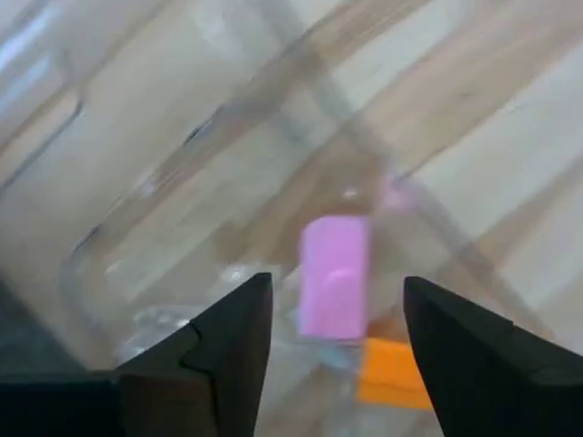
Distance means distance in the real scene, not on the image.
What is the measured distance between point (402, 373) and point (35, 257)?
193 mm

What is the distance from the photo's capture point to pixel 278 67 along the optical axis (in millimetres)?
185

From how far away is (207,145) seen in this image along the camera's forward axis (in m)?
0.191

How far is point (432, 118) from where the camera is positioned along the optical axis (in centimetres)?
18.7

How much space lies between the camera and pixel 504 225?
19.4cm

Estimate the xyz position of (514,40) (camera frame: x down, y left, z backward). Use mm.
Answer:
(-84, -105, -181)

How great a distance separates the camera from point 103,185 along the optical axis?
19.5 cm

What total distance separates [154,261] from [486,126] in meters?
0.176

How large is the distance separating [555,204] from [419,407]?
0.124 meters

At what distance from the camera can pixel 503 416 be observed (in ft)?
0.201

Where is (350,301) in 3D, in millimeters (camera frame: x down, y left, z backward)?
(41, -29, -193)

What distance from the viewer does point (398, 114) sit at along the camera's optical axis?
18.7 centimetres

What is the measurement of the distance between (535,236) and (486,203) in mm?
31

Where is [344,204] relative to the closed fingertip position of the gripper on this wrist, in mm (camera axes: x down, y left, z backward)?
(-27, -13, -85)

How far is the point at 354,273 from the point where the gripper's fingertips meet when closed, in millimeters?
84

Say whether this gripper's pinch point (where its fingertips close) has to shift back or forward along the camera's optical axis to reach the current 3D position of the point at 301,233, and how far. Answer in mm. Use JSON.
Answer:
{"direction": "forward", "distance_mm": 87}

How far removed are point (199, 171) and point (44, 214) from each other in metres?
0.082

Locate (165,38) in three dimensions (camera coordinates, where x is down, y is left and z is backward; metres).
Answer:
(-0.084, 0.058, -0.184)

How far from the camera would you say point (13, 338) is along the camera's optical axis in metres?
0.207

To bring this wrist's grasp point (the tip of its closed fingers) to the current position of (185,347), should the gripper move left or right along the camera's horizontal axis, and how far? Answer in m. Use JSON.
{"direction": "left", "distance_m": 0.031}

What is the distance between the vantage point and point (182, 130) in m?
0.190

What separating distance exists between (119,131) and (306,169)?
92mm
